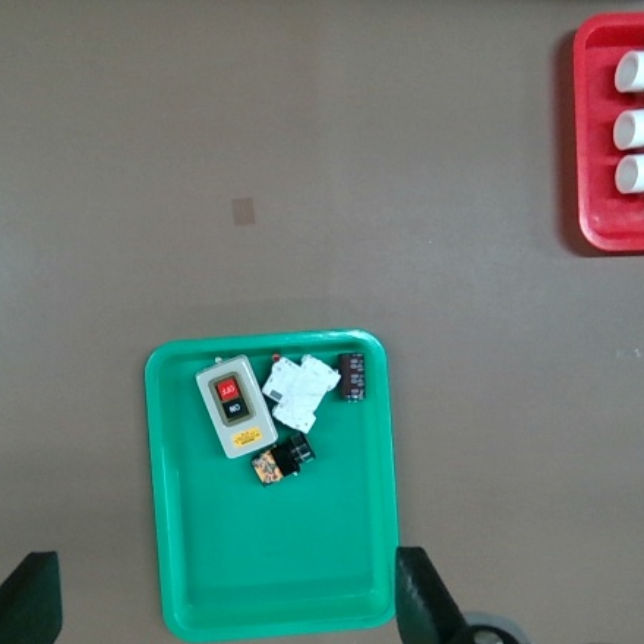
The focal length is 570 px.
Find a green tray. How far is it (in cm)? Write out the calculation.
Pixel: (289, 558)
Edge pixels: (263, 335), (285, 633)
Size in the image = √((285 − 263)² + (633 − 335)²) = 299 px
Physical size ≈ 32.8 cm
Distance from the camera = focal length × physical size ÷ size in the image = 570 × 32.8 ÷ 299 = 62.5 cm
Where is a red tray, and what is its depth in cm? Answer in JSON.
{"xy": [618, 223], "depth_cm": 64.7}
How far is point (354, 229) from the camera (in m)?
0.640
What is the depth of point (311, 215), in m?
0.638
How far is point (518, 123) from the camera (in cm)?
64.4
